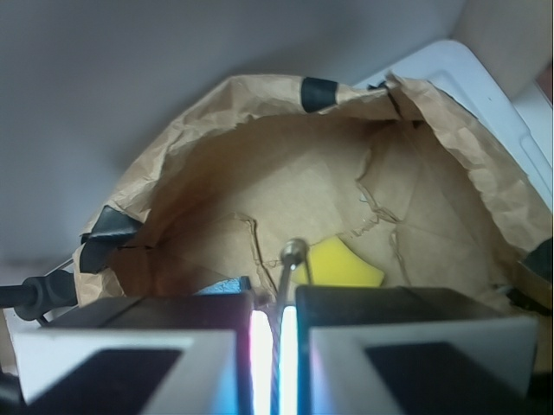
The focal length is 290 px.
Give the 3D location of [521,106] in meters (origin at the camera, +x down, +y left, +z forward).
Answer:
(-0.086, -0.213, 0.213)

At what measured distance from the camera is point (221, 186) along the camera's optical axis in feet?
0.840

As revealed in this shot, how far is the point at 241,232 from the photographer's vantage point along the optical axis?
25.5 cm

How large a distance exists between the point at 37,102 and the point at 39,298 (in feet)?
0.732

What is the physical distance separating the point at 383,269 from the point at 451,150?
0.127 m

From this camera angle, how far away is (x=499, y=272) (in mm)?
185

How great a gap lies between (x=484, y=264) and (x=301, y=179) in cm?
15.7

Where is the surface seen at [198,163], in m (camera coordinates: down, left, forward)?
(-0.037, 0.051, 0.222)

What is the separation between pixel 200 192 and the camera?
25.4cm

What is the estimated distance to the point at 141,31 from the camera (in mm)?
129

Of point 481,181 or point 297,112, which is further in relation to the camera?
point 297,112

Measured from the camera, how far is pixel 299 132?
241mm

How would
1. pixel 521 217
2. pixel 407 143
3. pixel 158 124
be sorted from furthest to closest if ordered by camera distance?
pixel 407 143
pixel 158 124
pixel 521 217

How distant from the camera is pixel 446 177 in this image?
0.709 ft

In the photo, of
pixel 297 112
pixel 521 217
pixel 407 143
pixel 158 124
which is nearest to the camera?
pixel 521 217

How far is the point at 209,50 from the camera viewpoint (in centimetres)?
15.5

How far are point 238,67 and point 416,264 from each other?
0.633 feet

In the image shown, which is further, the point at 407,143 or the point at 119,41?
the point at 407,143

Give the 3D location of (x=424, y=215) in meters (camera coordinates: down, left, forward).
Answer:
(0.004, -0.127, 0.222)

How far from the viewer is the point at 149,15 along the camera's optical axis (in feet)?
0.406

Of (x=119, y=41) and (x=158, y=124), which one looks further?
(x=158, y=124)

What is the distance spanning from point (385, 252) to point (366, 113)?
11.6 cm

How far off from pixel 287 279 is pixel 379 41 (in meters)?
0.199
